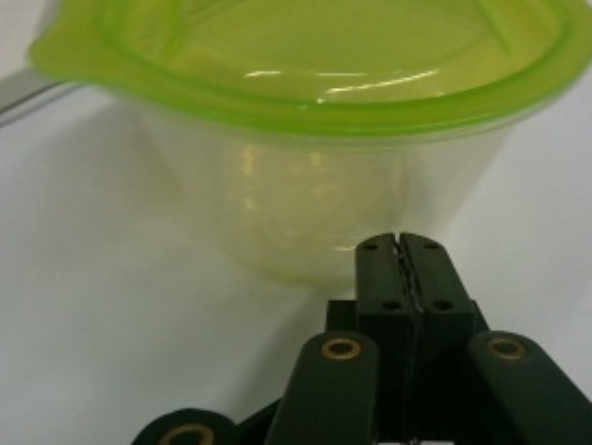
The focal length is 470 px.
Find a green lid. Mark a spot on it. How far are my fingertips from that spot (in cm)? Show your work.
Where the fingertips would meet: pixel (392, 290), depth ≈ 11.4 cm
Green lid: pixel (323, 68), depth ≈ 16.9 cm
Ahead = object depth - fingertip depth = 16.9 - 11.4 = 5.5 cm
Right of the fingertips ≈ -2.0 cm
Down from the fingertips ≈ -7.6 cm
Straight-line distance = sqrt(ahead^2 + right^2 + down^2) = sqrt(5.5^2 + (-2.0)^2 + (-7.6)^2) = 9.6 cm
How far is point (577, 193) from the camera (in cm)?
15.8
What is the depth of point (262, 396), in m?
0.12
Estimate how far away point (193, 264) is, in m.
0.13
